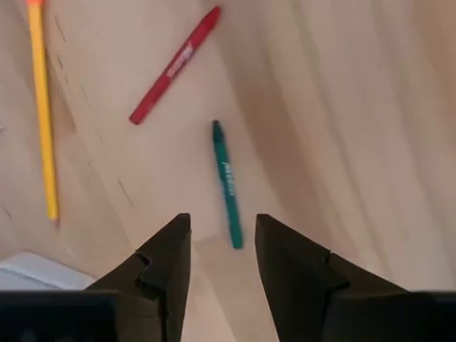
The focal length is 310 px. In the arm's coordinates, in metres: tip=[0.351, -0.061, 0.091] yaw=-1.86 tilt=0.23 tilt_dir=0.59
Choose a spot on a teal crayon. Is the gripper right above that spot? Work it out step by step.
Teal crayon: at (223, 165)
Going straight down, the gripper lands at: (240, 170)
Gap right in the picture ≈ -0.010 m
Gap up in the picture ≈ 0.003 m
Picture right, in the arm's axes = (cos(yaw), sin(yaw)) = (cos(-1.86), sin(-1.86)) = (-0.285, -0.958)
Picture up, in the arm's axes = (-sin(yaw), cos(yaw)) = (0.958, -0.285)
Move = gap right × picture right + gap up × picture up = -0.010 × (-0.285, -0.958) + 0.003 × (0.958, -0.285) = (0.006, 0.009) m
New position = tip + move = (0.351, -0.061) + (0.006, 0.009) = (0.357, -0.052) m
Length of the move = √(0.006² + 0.009²) = 0.011 m
Lined up (within 0.02 m)? 0.011 < 0.02, so yes
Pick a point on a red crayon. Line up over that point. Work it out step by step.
Red crayon: at (198, 36)
Going straight down, the gripper lands at: (240, 170)
Gap right in the picture ≈ -0.028 m
Gap up in the picture ≈ 0.083 m
Picture right, in the arm's axes = (cos(yaw), sin(yaw)) = (cos(-1.86), sin(-1.86)) = (-0.285, -0.958)
Picture up, in the arm's axes = (-sin(yaw), cos(yaw)) = (0.958, -0.285)
Move = gap right × picture right + gap up × picture up = -0.028 × (-0.285, -0.958) + 0.083 × (0.958, -0.285) = (0.087, 0.003) m
New position = tip + move = (0.351, -0.061) + (0.087, 0.003) = (0.438, -0.058) m
Length of the move = √(0.087² + 0.003²) = 0.087 m
Already lined up (within 0.02 m)? 0.087 ≥ 0.02, so no
